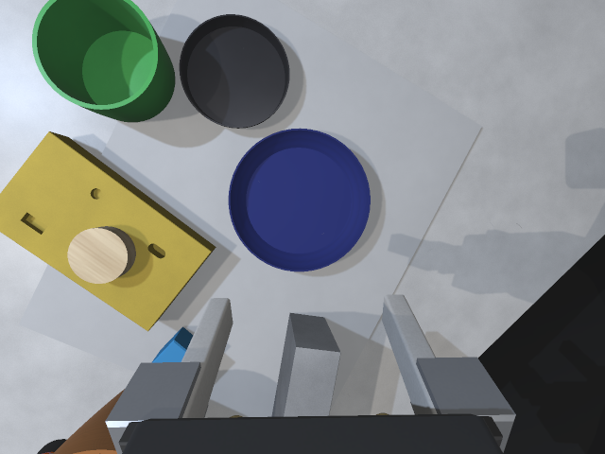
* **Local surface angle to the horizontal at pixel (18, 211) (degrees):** 1
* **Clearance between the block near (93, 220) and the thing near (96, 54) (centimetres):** 3
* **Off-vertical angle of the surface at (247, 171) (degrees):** 43
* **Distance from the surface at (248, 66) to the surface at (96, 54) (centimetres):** 12
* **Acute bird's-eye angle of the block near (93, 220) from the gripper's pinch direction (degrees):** 40
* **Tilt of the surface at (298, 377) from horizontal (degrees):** 0
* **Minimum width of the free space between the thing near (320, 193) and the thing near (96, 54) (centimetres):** 8
